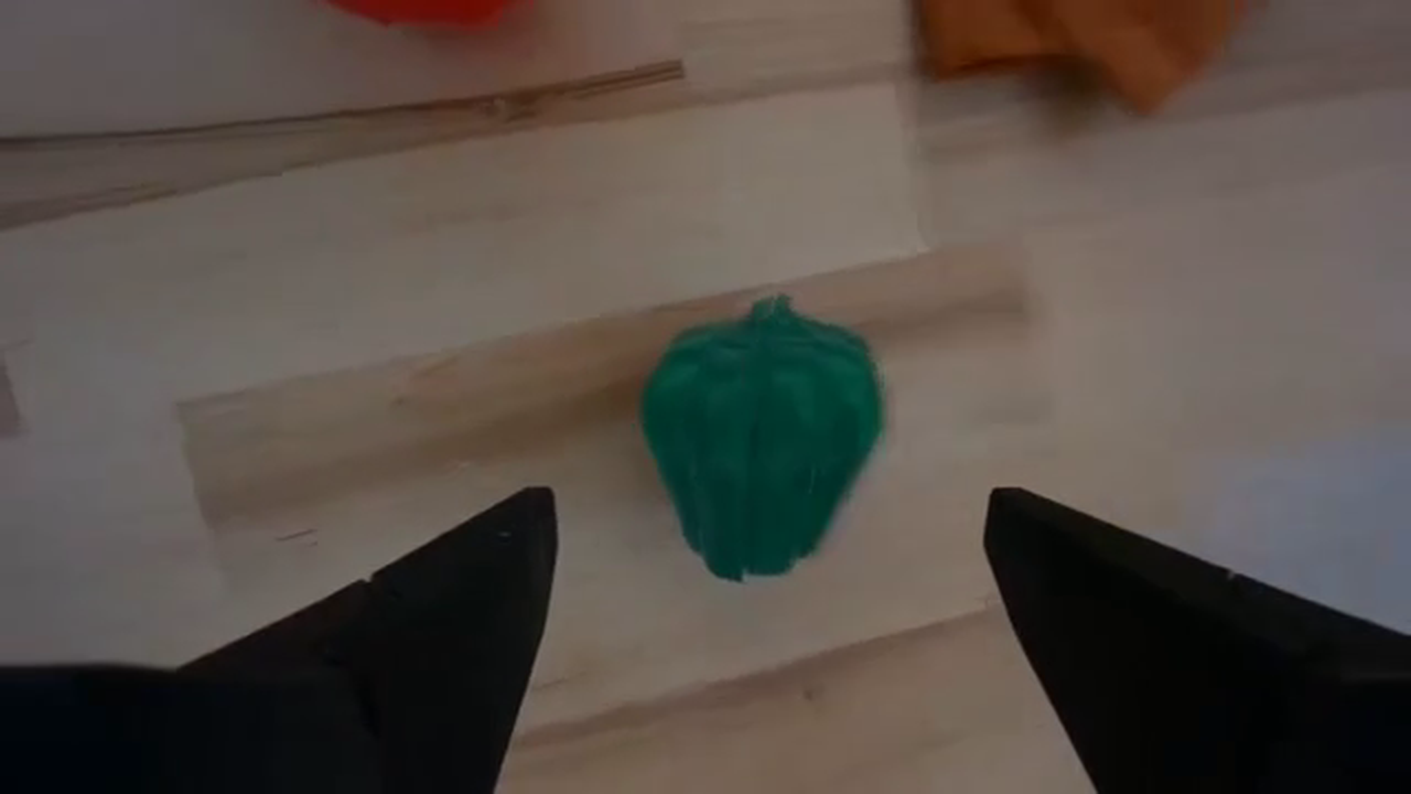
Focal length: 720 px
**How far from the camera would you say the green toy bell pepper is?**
132 millimeters.

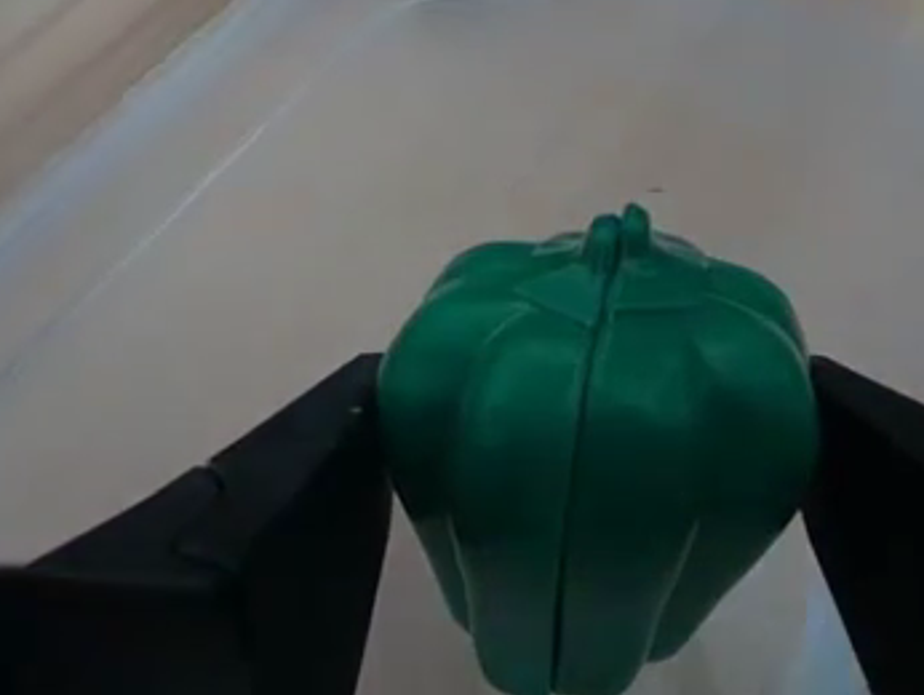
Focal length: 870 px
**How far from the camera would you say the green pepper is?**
78 millimeters.

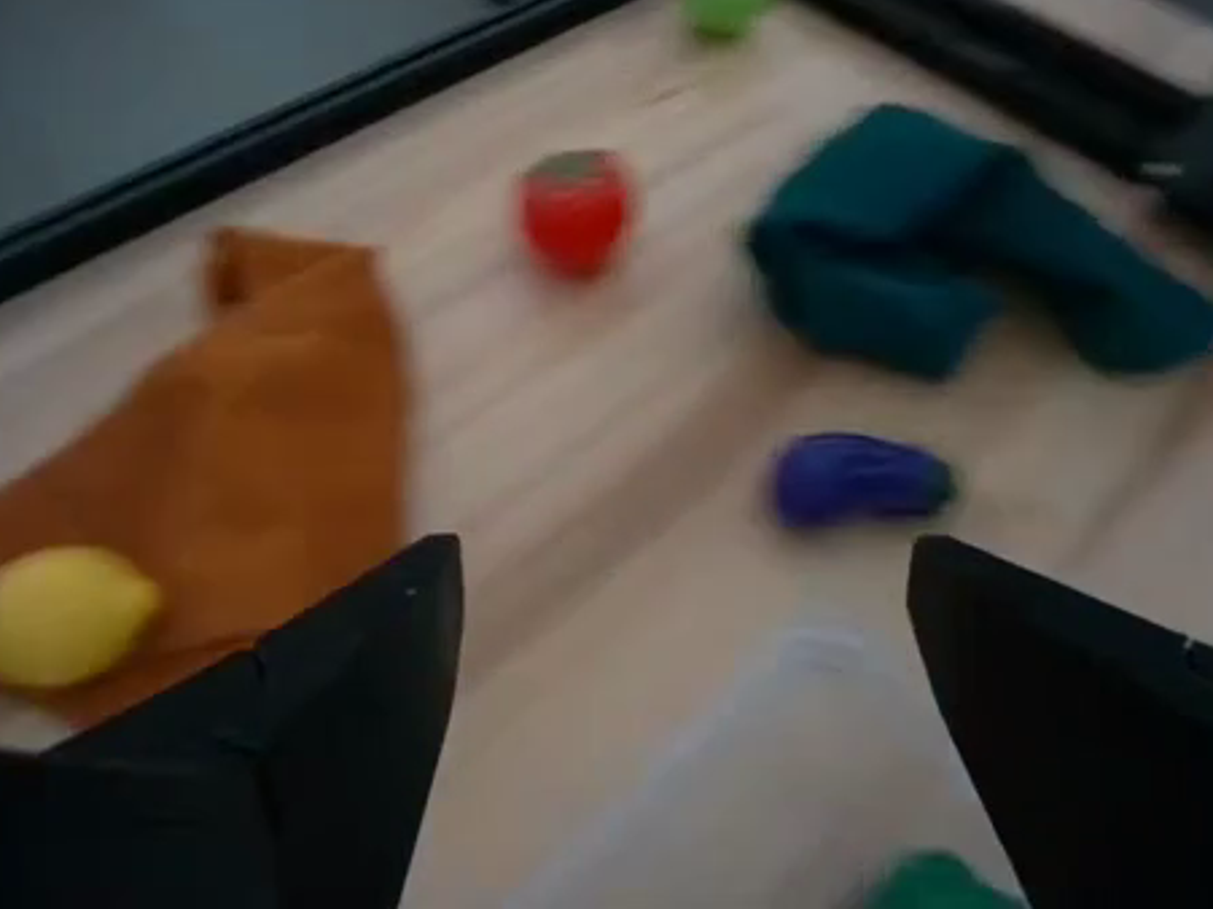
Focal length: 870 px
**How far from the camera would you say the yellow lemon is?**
263 millimeters.

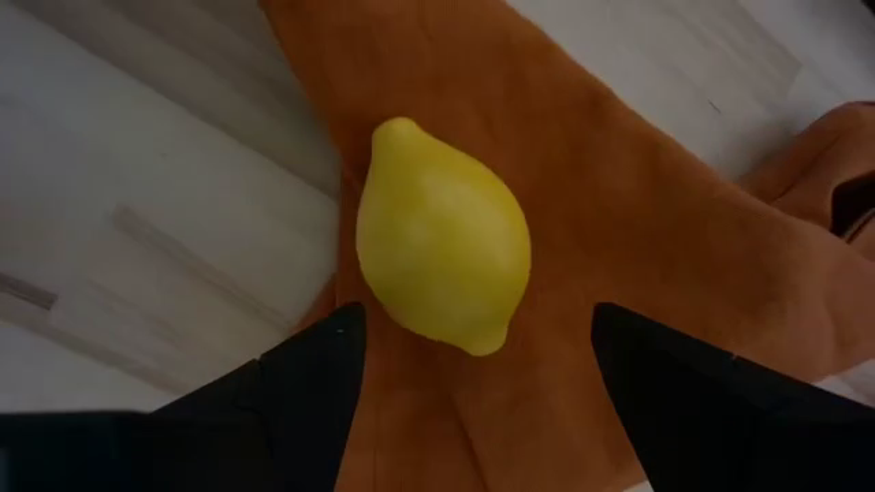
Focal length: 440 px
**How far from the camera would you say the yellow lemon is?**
101 millimeters.

